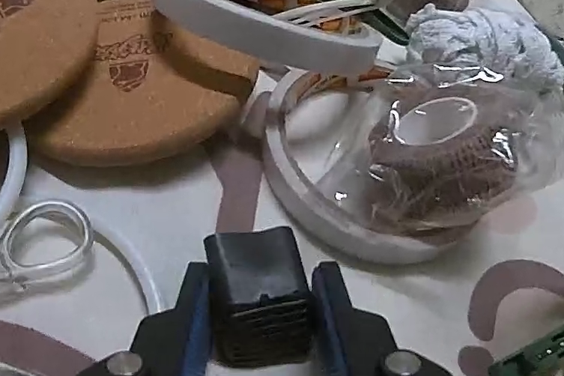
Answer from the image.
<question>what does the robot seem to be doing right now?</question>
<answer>It seems to be gripping or picking up a small black block.</answer>
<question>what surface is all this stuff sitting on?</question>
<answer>a white cloth or sheet with a mauve-brown pattern</answer>
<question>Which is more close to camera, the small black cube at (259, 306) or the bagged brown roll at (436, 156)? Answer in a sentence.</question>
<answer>In the comparison between the small black cube at (259, 306) and the bagged brown roll at (436, 156), the closer to the camera is the small black cube.</answer>
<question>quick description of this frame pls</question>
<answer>A gripper's two dark fingers are around a black block on a patterned white surface, with cork discs, white rings, clear tubing and a brown roll in clear plastic behind it.</answer>
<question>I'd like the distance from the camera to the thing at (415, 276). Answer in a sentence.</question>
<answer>The thing at (415, 276) sits 13.9 centimeters from the camera.</answer>
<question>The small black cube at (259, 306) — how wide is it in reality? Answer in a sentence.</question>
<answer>To fit around the small black cube at (259, 306), the fingers should spread 2.4 centimeters.</answer>
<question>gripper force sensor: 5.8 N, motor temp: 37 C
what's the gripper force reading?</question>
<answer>The gripper force reads 5.8 N.</answer>
